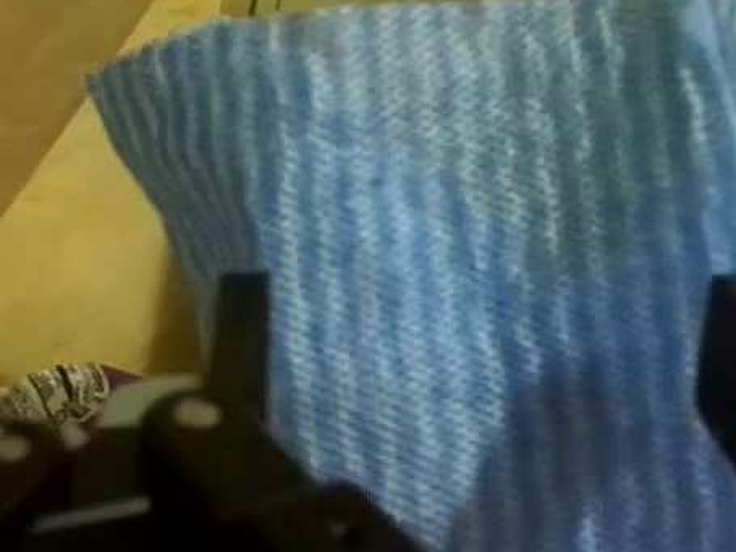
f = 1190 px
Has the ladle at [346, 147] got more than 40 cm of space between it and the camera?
I'd need a view that shows the ladle, and this one doesn't.

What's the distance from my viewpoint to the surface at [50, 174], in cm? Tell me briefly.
Roughly 35.1 cm.

